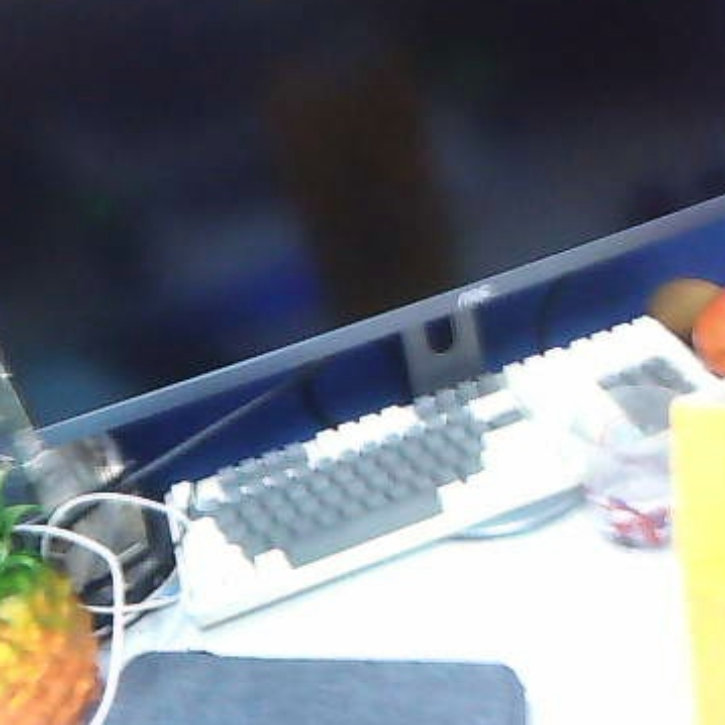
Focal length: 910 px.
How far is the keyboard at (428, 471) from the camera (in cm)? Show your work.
Physical size ≈ 43.0 cm
Edges: (178, 560), (705, 373)
Size in pixels = √((705 - 178)² + (560 - 373)²) = 559 px
Distance from the camera = focal length · physical size / size in pixels = 910 · 43.0 / 559 = 70.0 cm
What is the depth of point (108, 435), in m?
0.678
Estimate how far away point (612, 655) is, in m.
0.564
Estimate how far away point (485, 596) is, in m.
0.633
